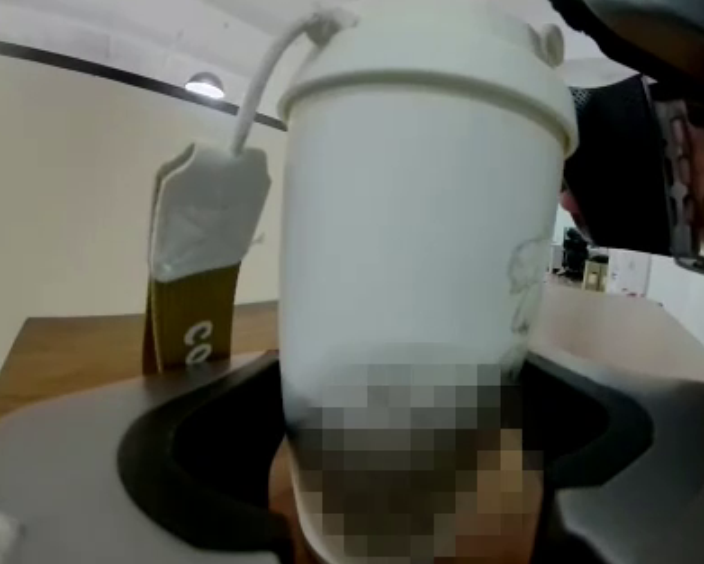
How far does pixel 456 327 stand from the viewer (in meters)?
0.072

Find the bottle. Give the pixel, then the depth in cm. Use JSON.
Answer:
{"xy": [415, 235], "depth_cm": 6.4}

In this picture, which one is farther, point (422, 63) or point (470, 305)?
point (470, 305)

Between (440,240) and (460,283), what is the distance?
0.043 feet

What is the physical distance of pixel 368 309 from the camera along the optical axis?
7.5cm

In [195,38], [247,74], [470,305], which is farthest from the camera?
[247,74]

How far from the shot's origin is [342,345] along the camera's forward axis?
82 mm

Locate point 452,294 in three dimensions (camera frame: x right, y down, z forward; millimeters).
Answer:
(26, 4, 68)

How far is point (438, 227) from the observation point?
0.063m

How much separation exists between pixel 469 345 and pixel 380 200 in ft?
0.157

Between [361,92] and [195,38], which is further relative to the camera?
[195,38]

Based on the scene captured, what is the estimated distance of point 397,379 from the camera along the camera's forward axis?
7.8cm

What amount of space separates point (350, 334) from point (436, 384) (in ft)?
0.095

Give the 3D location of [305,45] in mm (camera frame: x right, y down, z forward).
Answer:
(-888, -3468, 3189)

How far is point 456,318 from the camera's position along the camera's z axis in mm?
71

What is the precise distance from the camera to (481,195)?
0.195 feet

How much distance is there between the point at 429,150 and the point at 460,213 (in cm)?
1.7

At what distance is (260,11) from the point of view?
8.373 ft
